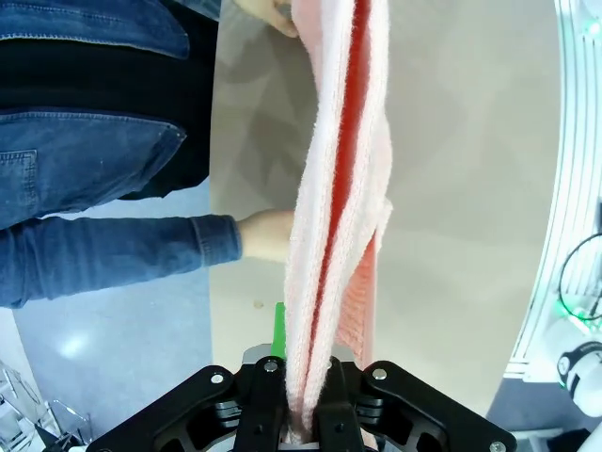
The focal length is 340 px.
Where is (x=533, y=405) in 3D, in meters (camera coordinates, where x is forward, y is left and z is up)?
(1.501, -1.389, -1.034)

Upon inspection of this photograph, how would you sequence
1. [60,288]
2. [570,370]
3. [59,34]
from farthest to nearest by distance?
[570,370] → [60,288] → [59,34]

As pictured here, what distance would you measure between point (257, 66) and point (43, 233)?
16.36 inches

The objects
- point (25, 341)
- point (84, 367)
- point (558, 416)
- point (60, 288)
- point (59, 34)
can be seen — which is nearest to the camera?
point (59, 34)

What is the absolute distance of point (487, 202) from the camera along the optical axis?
0.490 meters

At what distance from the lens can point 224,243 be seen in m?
0.445

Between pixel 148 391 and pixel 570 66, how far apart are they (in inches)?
104.29

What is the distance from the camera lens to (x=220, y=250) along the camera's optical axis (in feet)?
1.456

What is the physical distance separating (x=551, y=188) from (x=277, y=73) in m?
0.497

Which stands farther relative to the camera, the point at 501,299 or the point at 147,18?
the point at 501,299

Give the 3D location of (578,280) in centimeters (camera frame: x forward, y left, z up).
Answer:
(59.1, -63.8, -11.2)

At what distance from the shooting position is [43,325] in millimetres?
2193

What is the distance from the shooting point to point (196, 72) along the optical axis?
0.506 m

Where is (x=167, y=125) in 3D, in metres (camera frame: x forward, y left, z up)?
(0.473, 0.199, 0.159)

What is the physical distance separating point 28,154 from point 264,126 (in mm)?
366

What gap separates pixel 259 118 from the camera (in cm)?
54.5

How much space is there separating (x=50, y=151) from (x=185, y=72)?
0.840 feet

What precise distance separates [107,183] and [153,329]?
1.679 meters

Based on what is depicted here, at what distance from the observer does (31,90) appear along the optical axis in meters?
0.259

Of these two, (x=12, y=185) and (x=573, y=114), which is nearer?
(x=12, y=185)

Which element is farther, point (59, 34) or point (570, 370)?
point (570, 370)

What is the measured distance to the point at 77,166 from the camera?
35.8 centimetres

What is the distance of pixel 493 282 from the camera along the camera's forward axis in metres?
0.515
